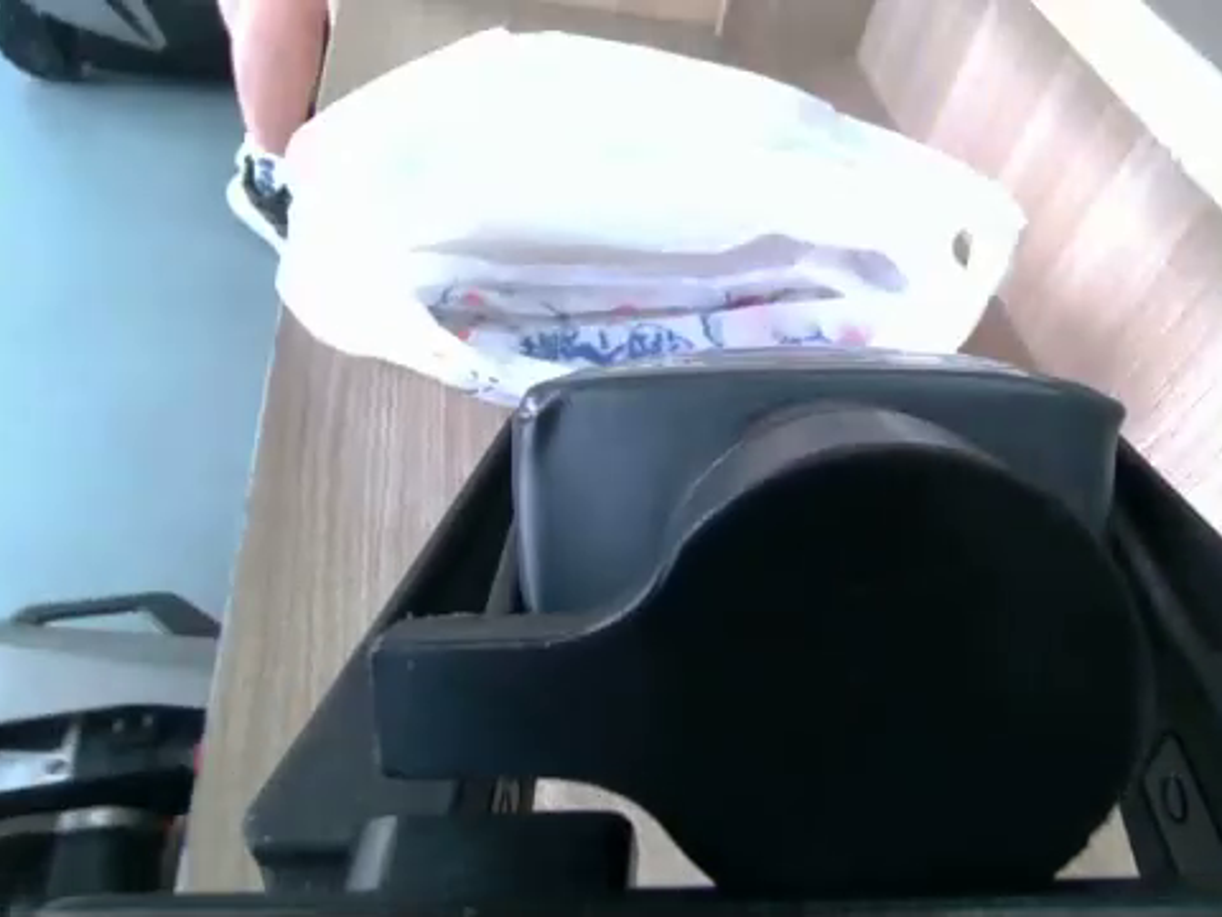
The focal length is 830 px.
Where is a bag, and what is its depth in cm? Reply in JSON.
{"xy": [584, 202], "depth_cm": 49.7}
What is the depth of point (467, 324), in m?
0.468
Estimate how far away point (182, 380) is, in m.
1.286
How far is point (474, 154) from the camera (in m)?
0.453
